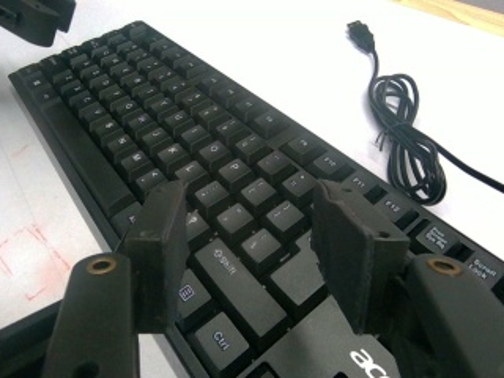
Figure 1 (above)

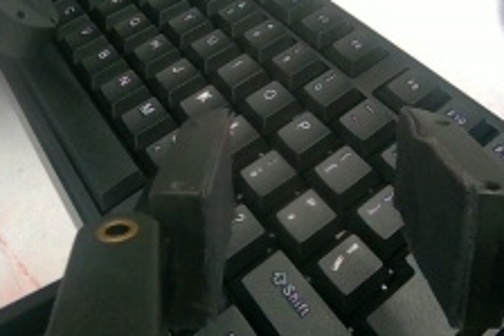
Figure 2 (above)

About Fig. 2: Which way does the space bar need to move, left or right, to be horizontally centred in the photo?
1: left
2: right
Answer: 2
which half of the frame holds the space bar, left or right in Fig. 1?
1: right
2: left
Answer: 2
